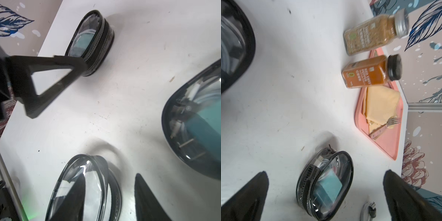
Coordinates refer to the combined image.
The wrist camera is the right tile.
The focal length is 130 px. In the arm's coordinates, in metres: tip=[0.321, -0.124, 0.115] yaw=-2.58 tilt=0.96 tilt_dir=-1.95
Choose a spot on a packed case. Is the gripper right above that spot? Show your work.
Packed case: pixel (325, 188)
Where the gripper would land: (266, 150)
Offset right in the image: about 0.075 m
Offset up in the image: about -0.064 m
Image right, in the arm's axes = (cos(yaw), sin(yaw)) = (cos(-2.58), sin(-2.58)) = (-0.846, -0.533)
Image up, in the arm's axes = (-sin(yaw), cos(yaw)) = (0.533, -0.846)
Move = offset right * image right + offset up * image up = 0.075 * (-0.846, -0.533) + (-0.064) * (0.533, -0.846) = (-0.098, 0.014) m
Goal = tip + move = (0.321, -0.124) + (-0.098, 0.014) = (0.223, -0.110) m
Length of the move = sqrt((-0.098)^2 + 0.014^2) = 0.099 m
Lined up (within 0.02 m)? 0.099 >= 0.02, so no
